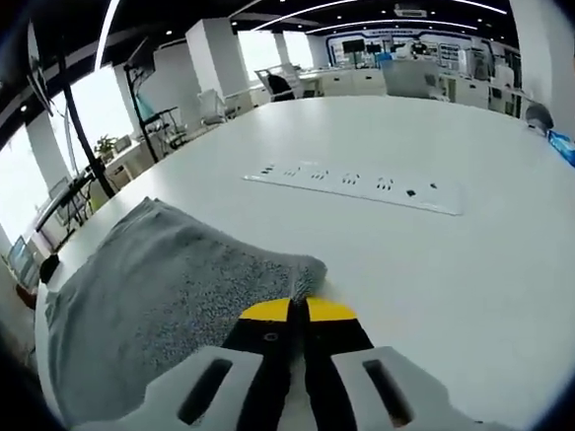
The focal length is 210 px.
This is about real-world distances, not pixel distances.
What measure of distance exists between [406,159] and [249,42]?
5.941 metres

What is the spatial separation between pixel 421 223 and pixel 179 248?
24.0cm

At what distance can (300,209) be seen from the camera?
221mm

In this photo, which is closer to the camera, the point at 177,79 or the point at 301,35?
the point at 177,79

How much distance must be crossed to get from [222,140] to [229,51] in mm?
4339

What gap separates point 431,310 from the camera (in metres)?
0.105

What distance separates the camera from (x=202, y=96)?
278.3 cm

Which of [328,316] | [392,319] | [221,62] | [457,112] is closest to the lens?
[328,316]

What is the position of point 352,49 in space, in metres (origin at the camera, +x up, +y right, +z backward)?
(4.288, 1.675, -3.960)

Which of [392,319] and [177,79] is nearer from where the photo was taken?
[392,319]

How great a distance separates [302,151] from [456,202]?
249 millimetres

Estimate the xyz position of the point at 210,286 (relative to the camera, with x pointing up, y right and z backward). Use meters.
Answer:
(-0.058, -0.062, -0.154)

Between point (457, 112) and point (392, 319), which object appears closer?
point (392, 319)

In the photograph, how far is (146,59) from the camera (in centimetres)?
100.0

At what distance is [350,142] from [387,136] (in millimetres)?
71

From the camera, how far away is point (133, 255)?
20.4cm

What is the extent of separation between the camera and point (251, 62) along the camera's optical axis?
4249mm

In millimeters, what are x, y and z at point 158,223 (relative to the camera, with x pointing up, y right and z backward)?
(-13, -174, -243)

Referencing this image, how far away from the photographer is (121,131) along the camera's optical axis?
9.969 ft

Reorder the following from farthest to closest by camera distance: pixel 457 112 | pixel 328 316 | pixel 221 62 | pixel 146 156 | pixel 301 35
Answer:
pixel 301 35 → pixel 221 62 → pixel 146 156 → pixel 457 112 → pixel 328 316

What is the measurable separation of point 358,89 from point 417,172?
7.574ft

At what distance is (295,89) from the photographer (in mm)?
2127

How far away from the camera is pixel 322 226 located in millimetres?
194
